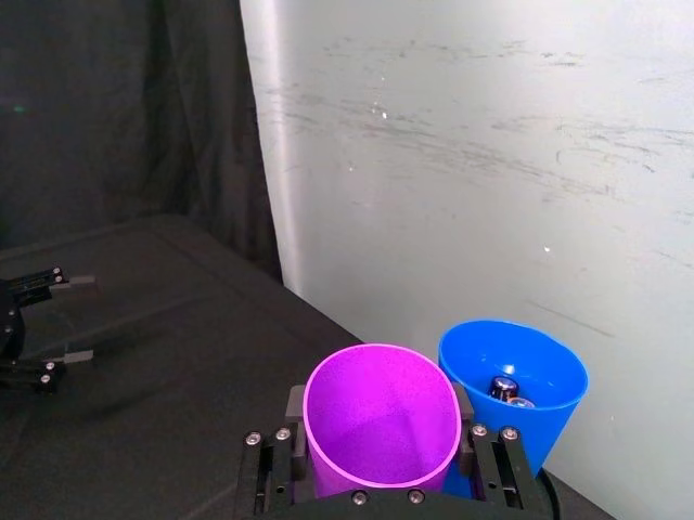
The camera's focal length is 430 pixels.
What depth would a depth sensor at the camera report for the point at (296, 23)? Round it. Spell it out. Eighty-two centimetres.
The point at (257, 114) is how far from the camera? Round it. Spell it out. Ninety-three centimetres.
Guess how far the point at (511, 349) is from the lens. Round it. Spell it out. Twenty-five centimetres.
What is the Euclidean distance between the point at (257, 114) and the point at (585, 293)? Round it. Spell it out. Seventy-two centimetres.
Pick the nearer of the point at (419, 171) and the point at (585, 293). The point at (585, 293).
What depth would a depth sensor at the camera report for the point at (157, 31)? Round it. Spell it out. Seventy-four centimetres.
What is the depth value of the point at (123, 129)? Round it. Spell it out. Seventy-six centimetres.
